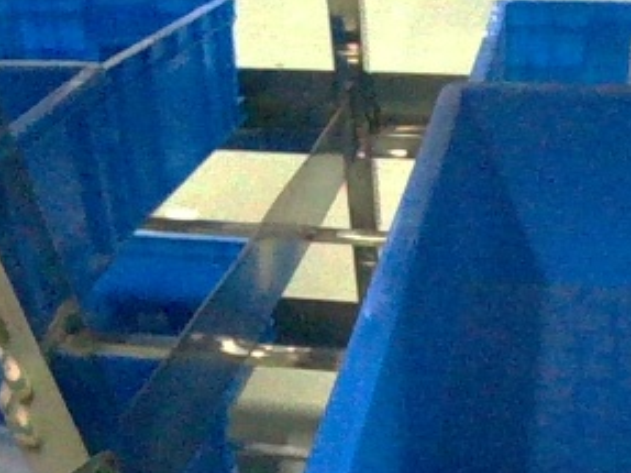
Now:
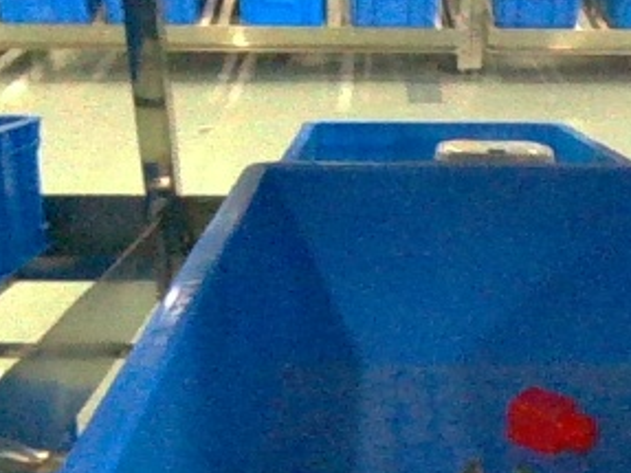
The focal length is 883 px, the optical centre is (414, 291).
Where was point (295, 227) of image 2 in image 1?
[488, 149]
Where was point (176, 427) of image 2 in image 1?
[387, 418]
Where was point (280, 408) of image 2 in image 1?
[465, 327]
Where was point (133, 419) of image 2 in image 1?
[355, 434]
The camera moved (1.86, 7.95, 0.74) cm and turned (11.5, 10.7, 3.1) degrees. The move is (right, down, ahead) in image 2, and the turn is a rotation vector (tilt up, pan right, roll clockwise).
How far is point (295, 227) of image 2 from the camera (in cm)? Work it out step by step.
In image 1: (488, 149)
Lens distortion: small
With the camera's turn undone = (488, 149) rotated by (-11.5, -10.7, -3.1) degrees = (319, 328)
Disparity in y = 328 - 227 = 101 px
Pixels from centre = 328 - 291 = 37 px
Depth = (focal length * move down - pixels from centre * move ahead) / disparity = (883 * 7.95 - 37 * 0.74) / 101 = (7019.85 - 27.38) / 101 = 6992.47 / 101 = 69.2 cm
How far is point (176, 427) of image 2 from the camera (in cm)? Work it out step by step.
In image 1: (387, 418)
Lens distortion: small
With the camera's turn undone = (387, 418) rotated by (-11.5, -10.7, -3.1) degrees = (225, 619)
Disparity in y = 619 - 427 = 192 px
Pixels from centre = 619 - 291 = 328 px
Depth = (focal length * move down - pixels from centre * move ahead) / disparity = (883 * 7.95 - 328 * 0.74) / 192 = (7019.85 - 242.72) / 192 = 6777.13 / 192 = 35.3 cm
